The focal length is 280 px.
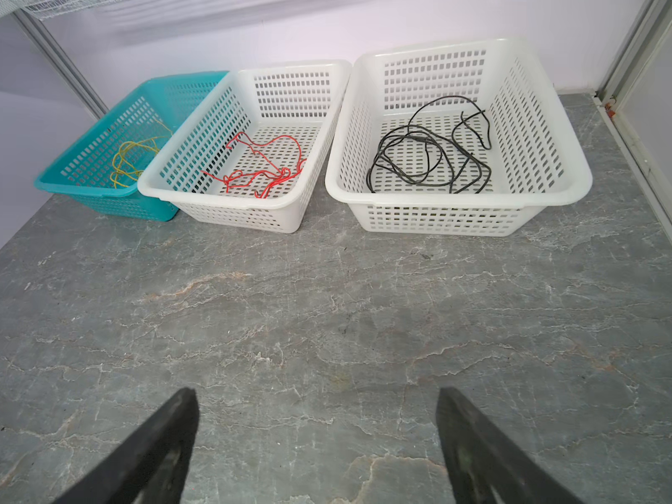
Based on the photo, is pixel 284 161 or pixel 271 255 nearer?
pixel 271 255

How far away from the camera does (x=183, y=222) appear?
49.6cm

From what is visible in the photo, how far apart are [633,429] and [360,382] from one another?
232 mm

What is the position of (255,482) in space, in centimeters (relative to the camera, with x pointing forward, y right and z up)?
(27.7, -8.0, -20.9)

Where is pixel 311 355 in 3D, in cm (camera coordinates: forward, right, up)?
(33.5, -3.0, -11.4)

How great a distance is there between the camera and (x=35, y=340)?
0.403 m

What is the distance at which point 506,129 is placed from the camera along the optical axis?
440 mm

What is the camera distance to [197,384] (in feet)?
1.100

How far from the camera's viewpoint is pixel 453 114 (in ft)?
1.731

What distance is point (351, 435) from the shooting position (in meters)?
0.288

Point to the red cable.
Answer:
[262,171]

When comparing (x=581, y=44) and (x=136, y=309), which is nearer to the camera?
(x=136, y=309)

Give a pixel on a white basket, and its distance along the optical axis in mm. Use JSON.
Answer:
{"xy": [453, 202], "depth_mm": 290}

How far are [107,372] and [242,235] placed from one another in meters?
0.250

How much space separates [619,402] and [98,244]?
0.748 meters

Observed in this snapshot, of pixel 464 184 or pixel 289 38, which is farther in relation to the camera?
pixel 289 38

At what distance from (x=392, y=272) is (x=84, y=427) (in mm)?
419

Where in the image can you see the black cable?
[424, 152]

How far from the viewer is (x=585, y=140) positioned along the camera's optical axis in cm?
45.0

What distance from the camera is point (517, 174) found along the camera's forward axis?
39.1cm
